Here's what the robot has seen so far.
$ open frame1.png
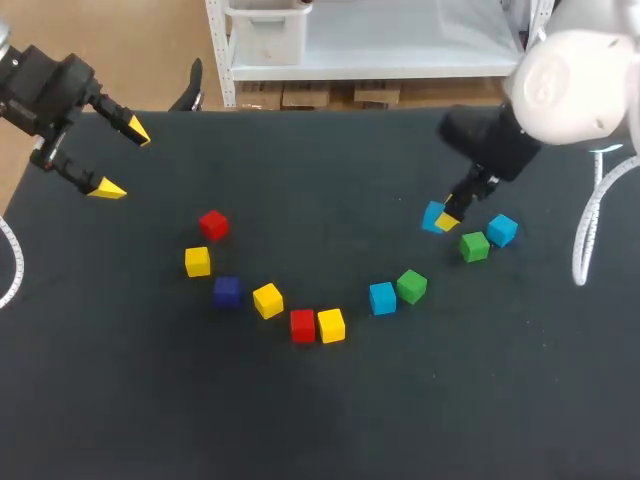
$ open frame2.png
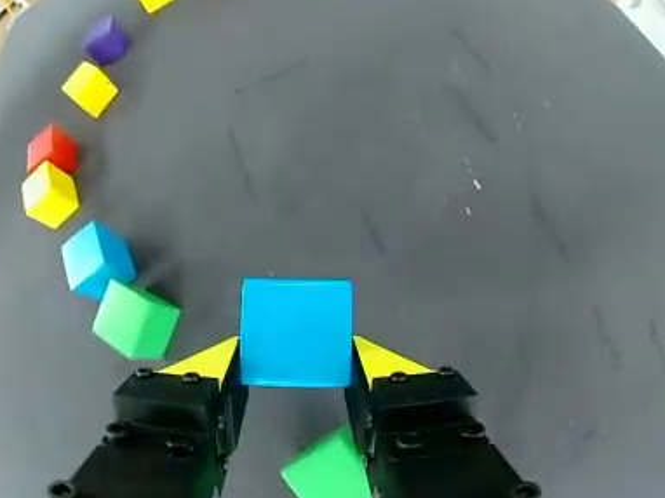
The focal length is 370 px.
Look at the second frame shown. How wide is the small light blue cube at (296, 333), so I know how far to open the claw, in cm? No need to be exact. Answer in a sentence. Measured across, the small light blue cube at (296, 333) comes to 3 cm.
